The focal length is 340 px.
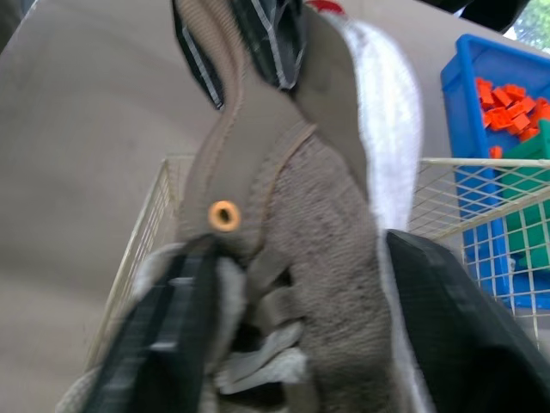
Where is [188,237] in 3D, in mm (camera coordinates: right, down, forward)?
(-25, 9, 100)

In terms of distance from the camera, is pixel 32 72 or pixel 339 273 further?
pixel 32 72

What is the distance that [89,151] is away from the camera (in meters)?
0.314

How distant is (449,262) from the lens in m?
0.078

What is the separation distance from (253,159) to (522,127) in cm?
44.6

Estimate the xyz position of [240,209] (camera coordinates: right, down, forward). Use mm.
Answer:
(-10, 0, 95)

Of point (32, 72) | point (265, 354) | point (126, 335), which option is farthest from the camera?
point (32, 72)

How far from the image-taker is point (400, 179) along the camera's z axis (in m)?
0.113

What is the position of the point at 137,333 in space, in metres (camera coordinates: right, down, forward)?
(-0.026, 0.024, 0.064)

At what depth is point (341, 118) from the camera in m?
0.105

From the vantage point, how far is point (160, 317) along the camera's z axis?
2.60 inches

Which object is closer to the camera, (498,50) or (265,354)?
(265,354)

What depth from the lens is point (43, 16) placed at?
351mm

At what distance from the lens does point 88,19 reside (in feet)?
1.193

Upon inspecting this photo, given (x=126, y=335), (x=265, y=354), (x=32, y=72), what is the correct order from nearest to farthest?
(x=126, y=335) → (x=265, y=354) → (x=32, y=72)

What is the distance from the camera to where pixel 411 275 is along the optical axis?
0.277ft

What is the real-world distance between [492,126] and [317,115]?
1.342ft

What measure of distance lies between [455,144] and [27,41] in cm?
48.6

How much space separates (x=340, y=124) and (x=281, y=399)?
0.267 feet

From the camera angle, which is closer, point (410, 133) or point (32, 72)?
point (410, 133)

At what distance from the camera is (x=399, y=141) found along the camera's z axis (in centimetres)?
11.4

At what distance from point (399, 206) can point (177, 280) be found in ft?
0.247

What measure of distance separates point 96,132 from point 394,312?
1.064 feet
